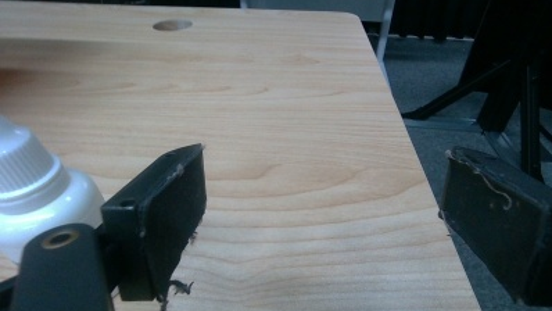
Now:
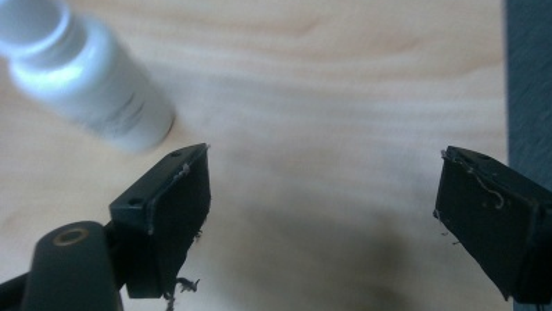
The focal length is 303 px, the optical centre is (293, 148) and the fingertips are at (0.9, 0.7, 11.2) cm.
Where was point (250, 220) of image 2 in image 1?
out of view
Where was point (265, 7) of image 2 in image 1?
[225, 163]
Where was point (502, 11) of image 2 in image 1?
[413, 146]
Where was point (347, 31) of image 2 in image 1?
[296, 173]
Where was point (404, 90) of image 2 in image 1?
[354, 213]
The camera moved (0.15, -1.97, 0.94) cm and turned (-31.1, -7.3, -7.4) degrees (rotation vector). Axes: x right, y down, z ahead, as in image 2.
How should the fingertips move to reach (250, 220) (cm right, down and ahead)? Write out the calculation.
In image 1: out of view, so can't triangulate
Depth ≈ 12.1 cm
Right of the camera = (x - centre x) * depth / focal length = (250 - 293) * 12.1 / 303 = -1.7 cm
Down from the camera = (y - centre y) * depth / focal length = (220 - 148) * 12.1 / 303 = 2.9 cm
Offset = (right, down, depth) - fingertips = (-1.7, 2.9, 12.1) - (0.9, 0.7, 11.2) = (-2.6, 2.2, 0.9) cm
Between the fingers? no
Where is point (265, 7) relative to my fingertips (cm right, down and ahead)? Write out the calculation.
In image 1: (225, 163)
Lens distortion: small
With the camera's turn undone = (225, 163) rotated by (31.1, 7.3, 7.4) degrees = (269, -21)
Parallax in y = -21 - 7 = -28 px
Pixels from centre = -21 - 148 = -169 px
Depth = (focal length * move down - pixels from centre * move ahead) / parallax = (303 * (-1.97) - (-169) * 0.94) / (-28) = (-596.91 - (-158.86)) / (-28) = -438.05 / (-28) = 15.6 cm
Right of the camera = (x - centre x) * depth / focal length = (265 - 293) * 15.6 / 303 = -1.4 cm
Down from the camera = (y - centre y) * depth / focal length = (7 - 148) * 15.6 / 303 = -7.3 cm
Offset = (right, down, depth) - fingertips = (-1.4, -7.3, 15.6) - (0.9, 0.7, 11.2) = (-2.3, -8.0, 4.4) cm
Between the fingers? no
